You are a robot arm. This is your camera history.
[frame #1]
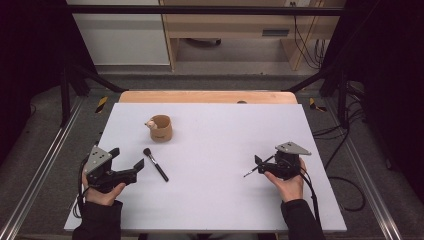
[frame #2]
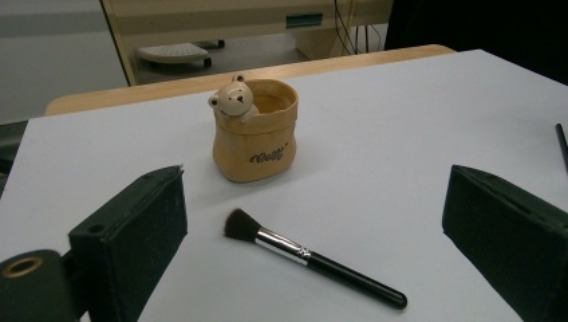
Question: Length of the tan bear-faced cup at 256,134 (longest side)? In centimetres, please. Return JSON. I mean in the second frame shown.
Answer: {"estimate_cm": 10.0}

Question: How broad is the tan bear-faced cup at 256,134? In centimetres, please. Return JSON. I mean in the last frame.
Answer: {"estimate_cm": 7.1}

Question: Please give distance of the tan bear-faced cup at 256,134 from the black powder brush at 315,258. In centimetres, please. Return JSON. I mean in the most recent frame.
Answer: {"estimate_cm": 11.1}

